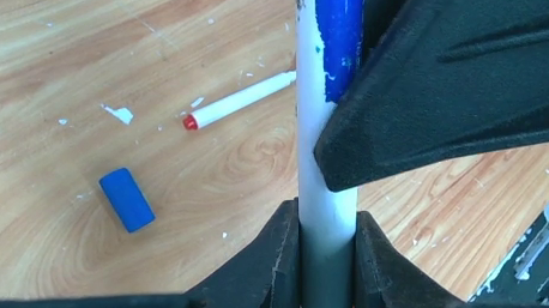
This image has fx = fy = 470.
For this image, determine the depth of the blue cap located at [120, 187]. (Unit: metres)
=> 0.232
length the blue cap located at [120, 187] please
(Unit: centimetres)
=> 3.1
